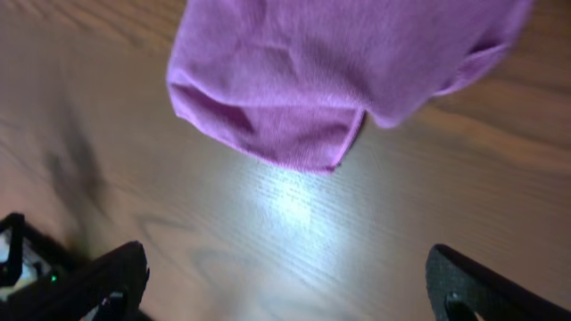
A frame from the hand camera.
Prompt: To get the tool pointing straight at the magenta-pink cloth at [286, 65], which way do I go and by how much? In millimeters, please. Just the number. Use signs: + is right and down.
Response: 2, -48

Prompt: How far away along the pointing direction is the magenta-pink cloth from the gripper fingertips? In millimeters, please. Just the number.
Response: 132

